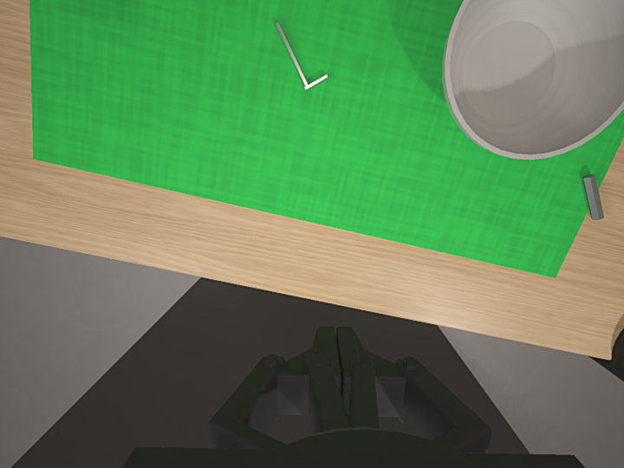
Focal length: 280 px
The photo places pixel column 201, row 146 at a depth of eight inches.
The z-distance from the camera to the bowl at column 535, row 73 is eight inches.
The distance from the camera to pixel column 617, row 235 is nine inches.
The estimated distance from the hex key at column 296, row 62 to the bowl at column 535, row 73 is six inches.
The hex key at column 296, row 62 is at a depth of eight inches.
